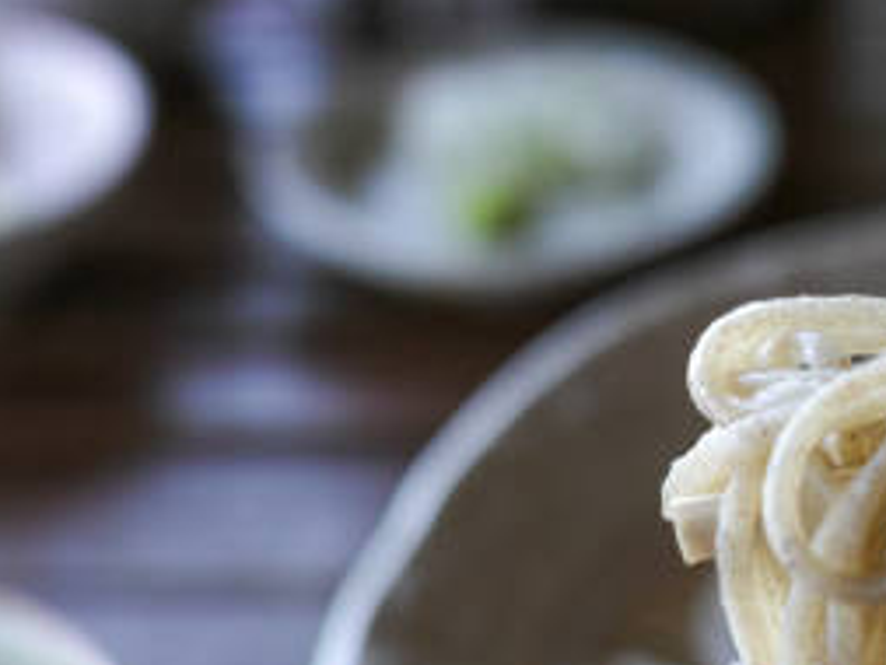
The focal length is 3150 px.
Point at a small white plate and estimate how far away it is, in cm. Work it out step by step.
Pixel: (565, 246)
Edge pixels: (250, 197), (775, 134)
Size in pixels = sqrt((775 - 250)^2 + (197 - 134)^2) = 529 px
Physical size: about 10.1 cm
Distance = focal length * physical size / size in pixels = 3150 * 10.1 / 529 = 60.1 cm
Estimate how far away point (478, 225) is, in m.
0.575
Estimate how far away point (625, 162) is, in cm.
60.3
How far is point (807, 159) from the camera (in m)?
0.632
